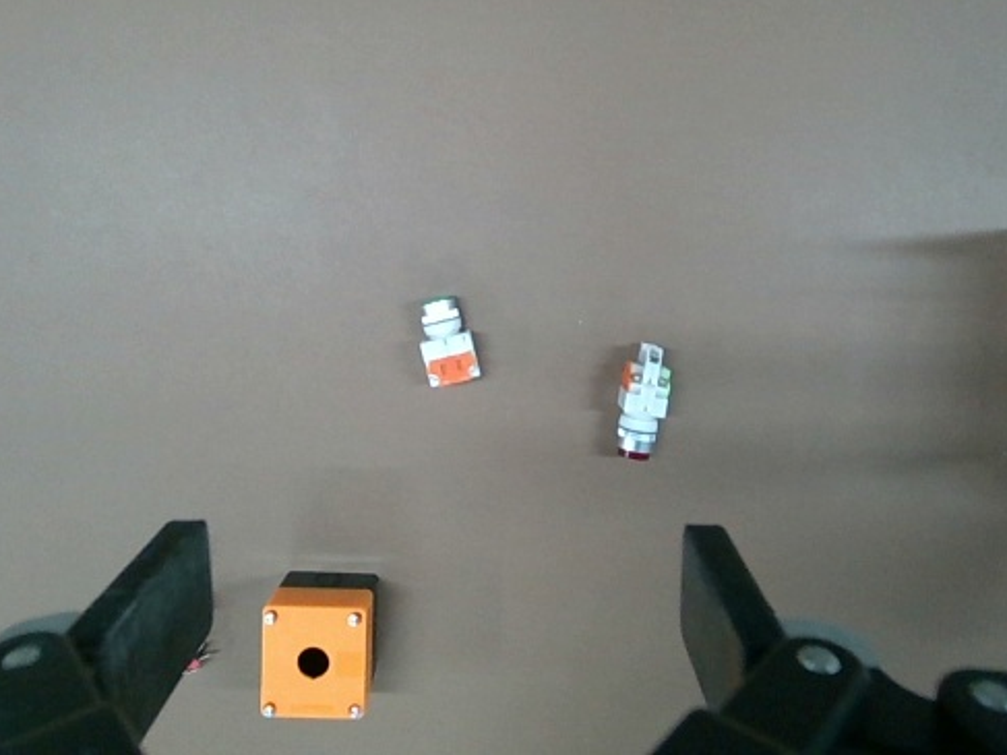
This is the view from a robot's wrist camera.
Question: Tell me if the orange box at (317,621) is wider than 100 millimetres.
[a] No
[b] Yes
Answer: a

